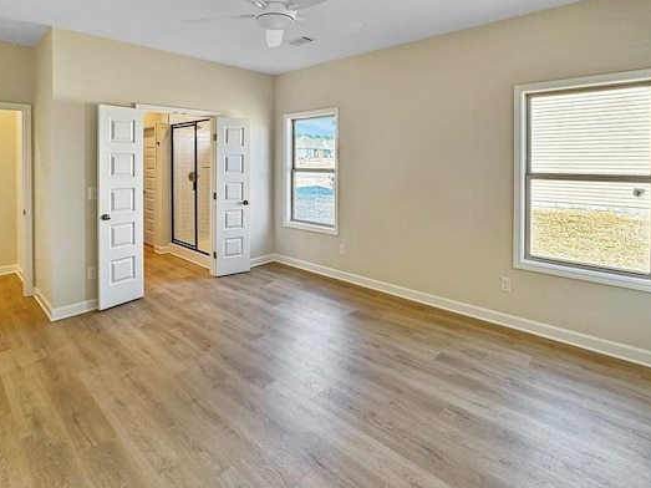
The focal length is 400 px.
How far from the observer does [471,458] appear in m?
2.08

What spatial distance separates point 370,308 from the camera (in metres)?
4.34

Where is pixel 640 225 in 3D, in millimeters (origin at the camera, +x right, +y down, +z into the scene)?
(2433, -138, 3193)

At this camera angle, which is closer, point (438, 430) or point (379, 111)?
point (438, 430)

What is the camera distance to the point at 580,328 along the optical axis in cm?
346

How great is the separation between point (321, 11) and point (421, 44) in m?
1.32

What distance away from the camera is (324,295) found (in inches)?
186

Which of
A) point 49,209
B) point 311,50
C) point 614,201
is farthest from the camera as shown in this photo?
point 311,50

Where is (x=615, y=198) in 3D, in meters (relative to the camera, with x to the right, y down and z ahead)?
(2.31, -0.36, 3.29)

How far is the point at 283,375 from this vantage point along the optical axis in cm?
289

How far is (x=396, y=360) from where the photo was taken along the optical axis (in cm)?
315

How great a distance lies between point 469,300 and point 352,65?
10.2 feet

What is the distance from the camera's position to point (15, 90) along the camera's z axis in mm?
4244

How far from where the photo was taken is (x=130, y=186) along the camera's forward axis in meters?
4.29

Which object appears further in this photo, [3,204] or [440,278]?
[3,204]

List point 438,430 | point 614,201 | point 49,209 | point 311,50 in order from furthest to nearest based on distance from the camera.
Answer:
1. point 311,50
2. point 49,209
3. point 614,201
4. point 438,430

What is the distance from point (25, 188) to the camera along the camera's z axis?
4.37m

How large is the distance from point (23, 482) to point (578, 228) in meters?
4.16

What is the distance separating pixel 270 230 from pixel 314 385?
3.78 m

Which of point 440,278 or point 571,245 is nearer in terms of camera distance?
point 571,245

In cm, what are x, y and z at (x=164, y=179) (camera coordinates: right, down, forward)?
(-290, -115, 708)

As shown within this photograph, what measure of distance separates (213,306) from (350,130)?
2.73m

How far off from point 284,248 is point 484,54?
12.0 feet
